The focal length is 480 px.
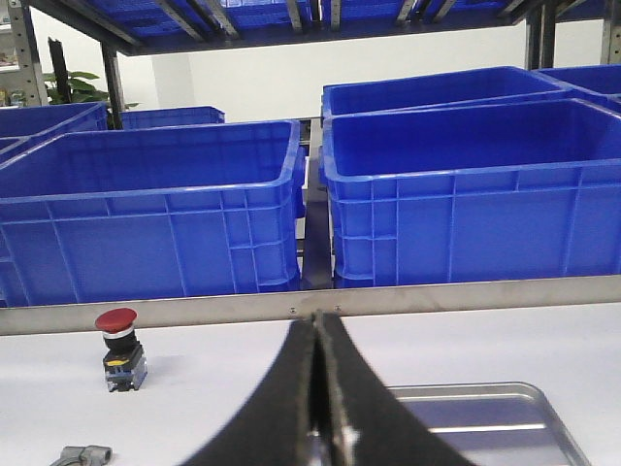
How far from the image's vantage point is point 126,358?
0.470 meters

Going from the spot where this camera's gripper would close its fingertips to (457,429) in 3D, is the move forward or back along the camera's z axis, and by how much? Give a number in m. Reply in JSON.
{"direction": "forward", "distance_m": 0.276}

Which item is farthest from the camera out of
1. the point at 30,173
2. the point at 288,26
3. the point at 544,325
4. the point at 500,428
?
the point at 288,26

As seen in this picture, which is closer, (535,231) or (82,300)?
(535,231)

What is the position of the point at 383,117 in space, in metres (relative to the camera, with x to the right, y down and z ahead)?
(0.128, -0.175, 0.806)

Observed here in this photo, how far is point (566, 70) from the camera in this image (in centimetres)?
103.0

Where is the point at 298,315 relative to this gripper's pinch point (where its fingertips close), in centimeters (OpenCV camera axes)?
(-1.5, 8.5, 48.2)

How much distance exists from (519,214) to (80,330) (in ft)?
1.833

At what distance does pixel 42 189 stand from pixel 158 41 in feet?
6.083

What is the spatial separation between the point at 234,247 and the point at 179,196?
88 millimetres

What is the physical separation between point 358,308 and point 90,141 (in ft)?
1.843

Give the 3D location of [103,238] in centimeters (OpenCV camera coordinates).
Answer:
(-24.5, 2.0, 57.6)

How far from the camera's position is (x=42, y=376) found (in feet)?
1.712

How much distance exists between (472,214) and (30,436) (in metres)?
0.494

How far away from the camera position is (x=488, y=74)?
106.9cm

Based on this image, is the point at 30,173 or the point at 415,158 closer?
the point at 30,173

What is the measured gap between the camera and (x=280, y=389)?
8.1 cm

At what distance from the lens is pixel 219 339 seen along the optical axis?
1.855 ft

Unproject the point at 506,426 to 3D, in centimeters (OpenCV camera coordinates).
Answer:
(16.2, 16.6, 39.1)

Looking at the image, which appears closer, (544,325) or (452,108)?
(544,325)

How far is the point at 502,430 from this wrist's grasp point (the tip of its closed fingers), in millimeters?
339

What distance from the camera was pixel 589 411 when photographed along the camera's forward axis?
40.5 cm

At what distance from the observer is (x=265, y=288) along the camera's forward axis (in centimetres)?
60.1

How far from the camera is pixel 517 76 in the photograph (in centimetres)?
100.1

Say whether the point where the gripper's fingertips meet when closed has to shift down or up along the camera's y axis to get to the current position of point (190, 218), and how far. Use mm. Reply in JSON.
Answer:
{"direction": "up", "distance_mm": 36}

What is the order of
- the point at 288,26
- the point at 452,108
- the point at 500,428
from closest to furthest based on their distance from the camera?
the point at 500,428 < the point at 452,108 < the point at 288,26

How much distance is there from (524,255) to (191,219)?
39.6cm
